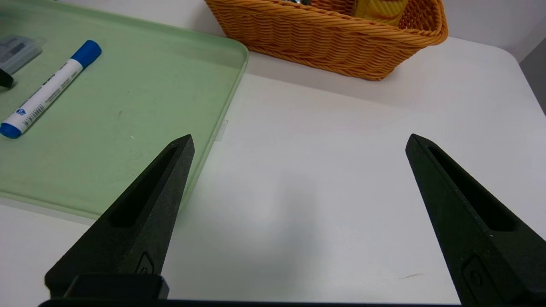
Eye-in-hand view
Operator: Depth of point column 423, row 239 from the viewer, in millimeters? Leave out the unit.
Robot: 248
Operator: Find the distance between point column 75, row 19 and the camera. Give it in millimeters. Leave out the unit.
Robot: 373
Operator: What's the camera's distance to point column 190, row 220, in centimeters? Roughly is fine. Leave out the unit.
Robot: 23
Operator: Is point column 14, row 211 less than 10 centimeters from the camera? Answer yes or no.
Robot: no
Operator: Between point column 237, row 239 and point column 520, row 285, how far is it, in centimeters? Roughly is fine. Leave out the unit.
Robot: 19
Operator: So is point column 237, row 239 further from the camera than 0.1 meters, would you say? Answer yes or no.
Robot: yes
